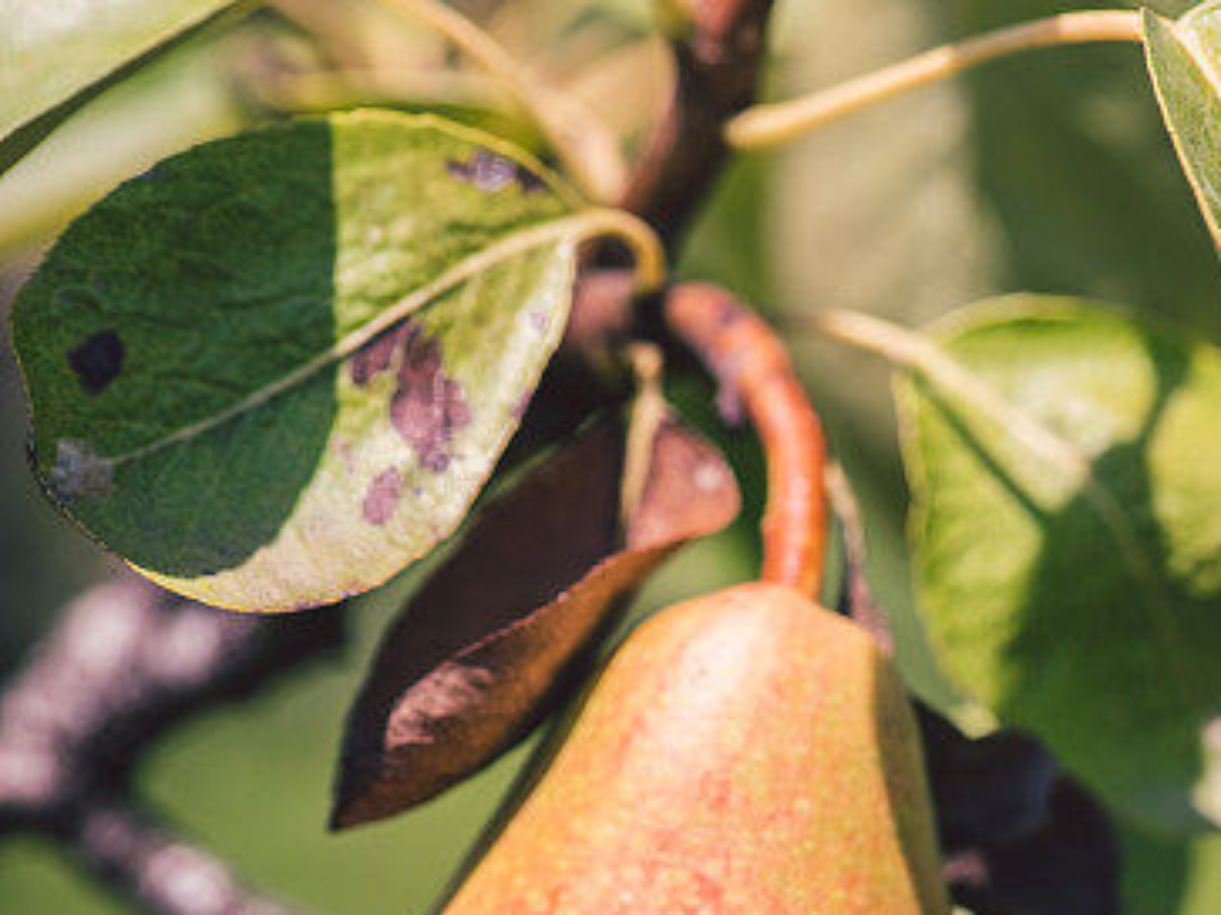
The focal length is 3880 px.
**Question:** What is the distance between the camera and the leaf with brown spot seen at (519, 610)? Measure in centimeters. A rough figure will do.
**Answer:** 32 cm.

